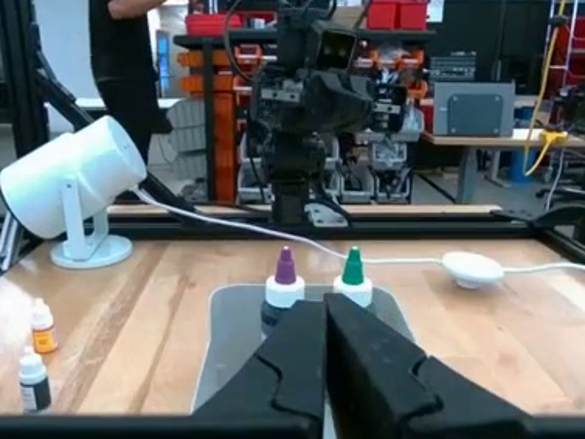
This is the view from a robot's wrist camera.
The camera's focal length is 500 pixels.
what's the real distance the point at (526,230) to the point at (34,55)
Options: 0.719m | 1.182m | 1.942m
0.719m
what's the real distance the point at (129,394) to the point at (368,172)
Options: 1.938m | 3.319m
1.938m
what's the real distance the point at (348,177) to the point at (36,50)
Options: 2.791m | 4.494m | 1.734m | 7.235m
1.734m
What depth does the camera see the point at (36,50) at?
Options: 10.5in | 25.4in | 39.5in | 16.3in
25.4in
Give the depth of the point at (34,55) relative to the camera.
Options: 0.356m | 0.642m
0.642m
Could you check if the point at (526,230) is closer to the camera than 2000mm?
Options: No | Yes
Yes
